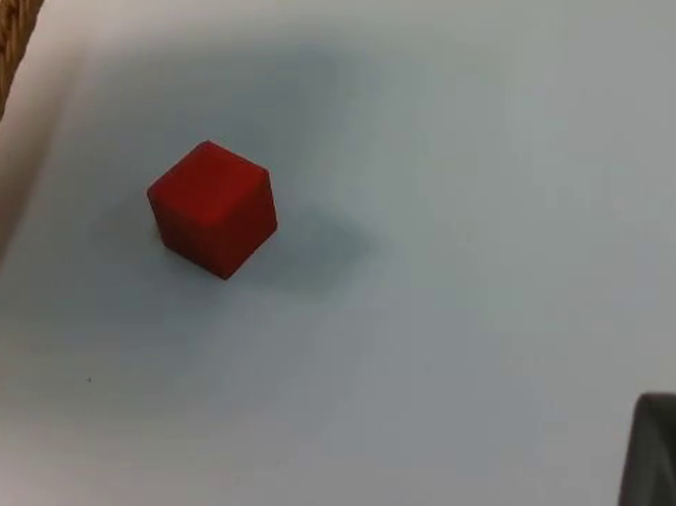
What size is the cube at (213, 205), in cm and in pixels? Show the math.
Actual size ≈ 6.8 cm
Endpoints: (174, 165), (257, 249)
Size in the image = √((257 - 174)² + (249 - 165)²) = 118 px
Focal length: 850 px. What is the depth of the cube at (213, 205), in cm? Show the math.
Depth = focal length × actual size / size in the image = 850 × 6.8 / 118 = 49.0 cm
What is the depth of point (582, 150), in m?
0.554
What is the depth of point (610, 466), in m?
0.412
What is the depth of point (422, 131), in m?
0.573
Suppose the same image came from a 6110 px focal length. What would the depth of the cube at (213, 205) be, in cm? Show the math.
Depth = focal length × actual size / size in the image = 6110 × 6.8 / 118 = 352.1 cm
